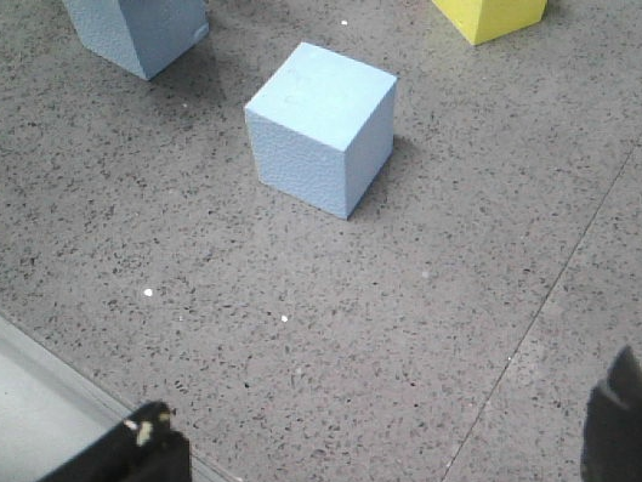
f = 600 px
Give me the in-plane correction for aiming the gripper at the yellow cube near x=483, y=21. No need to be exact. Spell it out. seventy-two millimetres right / ninety millimetres up
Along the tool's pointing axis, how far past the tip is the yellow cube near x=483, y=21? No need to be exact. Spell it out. three hundred forty-six millimetres
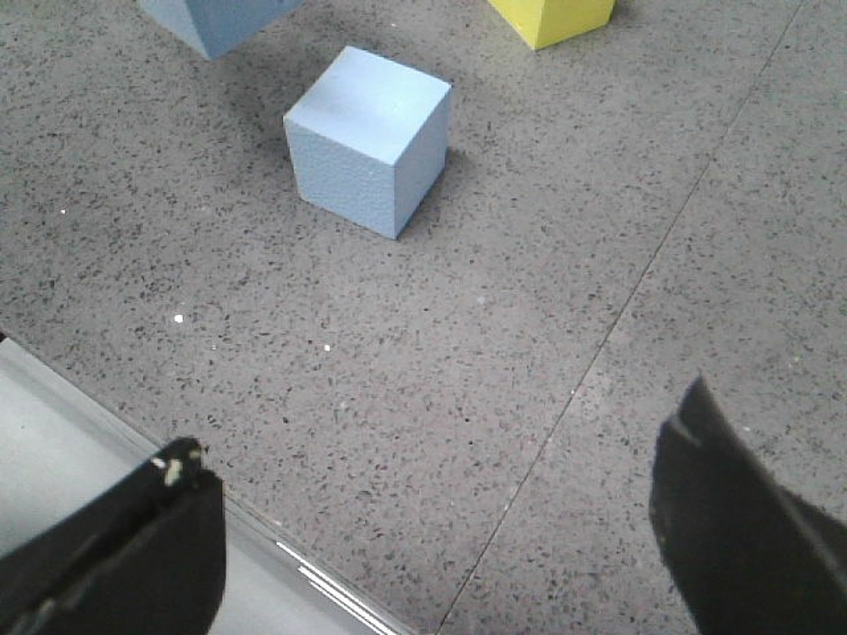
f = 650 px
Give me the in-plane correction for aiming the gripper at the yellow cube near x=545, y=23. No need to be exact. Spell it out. seventy-three millimetres right / ninety millimetres up
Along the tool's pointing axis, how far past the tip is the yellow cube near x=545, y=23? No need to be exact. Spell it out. three hundred forty-five millimetres
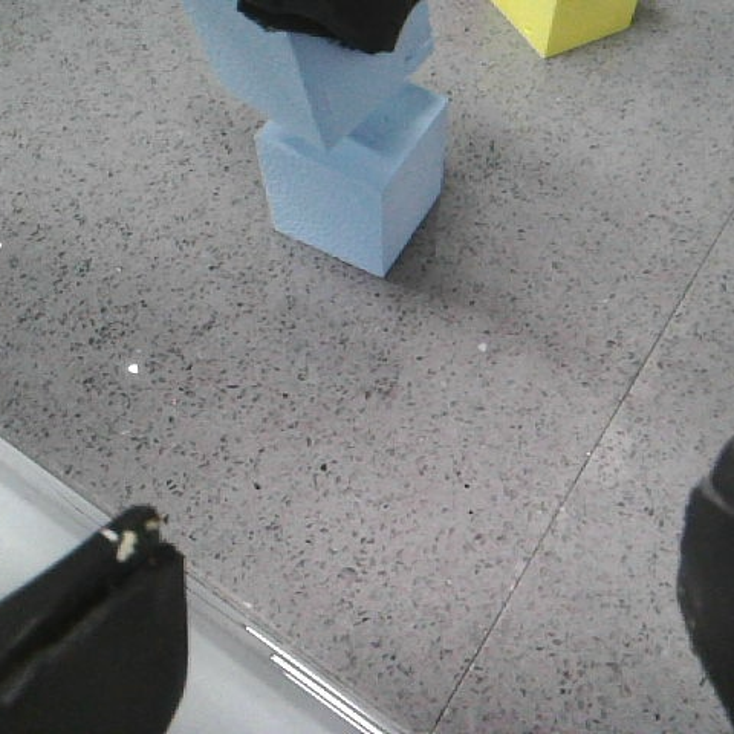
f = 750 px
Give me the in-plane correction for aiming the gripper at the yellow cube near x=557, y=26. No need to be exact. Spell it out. seventy-three millimetres right / ninety millimetres up
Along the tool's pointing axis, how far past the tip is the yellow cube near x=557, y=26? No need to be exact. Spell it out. three hundred forty-five millimetres
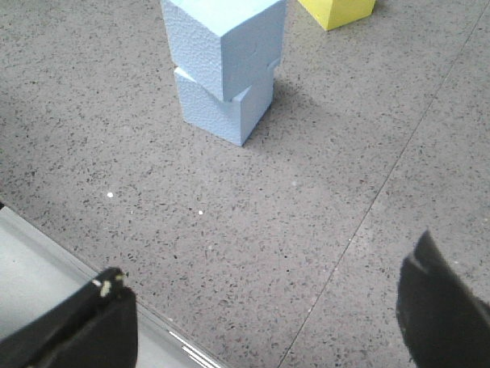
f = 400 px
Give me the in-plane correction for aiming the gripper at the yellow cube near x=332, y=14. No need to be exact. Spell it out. seventy-three millimetres right / ninety millimetres up
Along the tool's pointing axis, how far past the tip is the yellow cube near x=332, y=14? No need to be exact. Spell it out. three hundred forty-five millimetres
